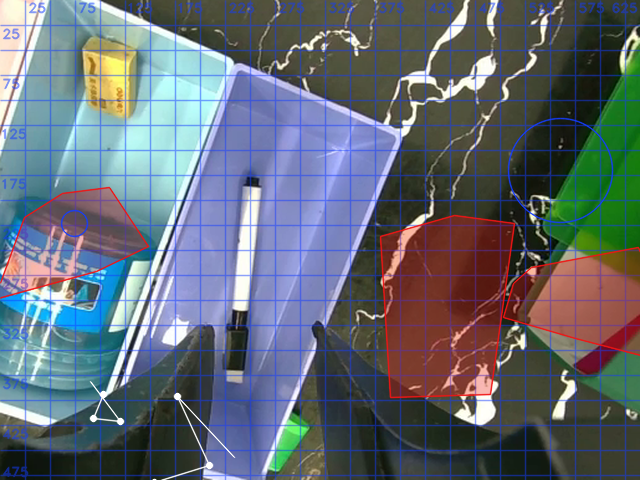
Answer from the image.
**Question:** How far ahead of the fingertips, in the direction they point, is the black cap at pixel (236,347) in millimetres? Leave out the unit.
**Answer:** 60

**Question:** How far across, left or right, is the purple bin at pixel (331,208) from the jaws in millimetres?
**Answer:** 36 right

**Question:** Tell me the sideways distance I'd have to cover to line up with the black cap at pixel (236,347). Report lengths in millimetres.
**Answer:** 15 left

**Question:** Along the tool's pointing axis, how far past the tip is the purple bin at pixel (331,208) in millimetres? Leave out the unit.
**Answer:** 112

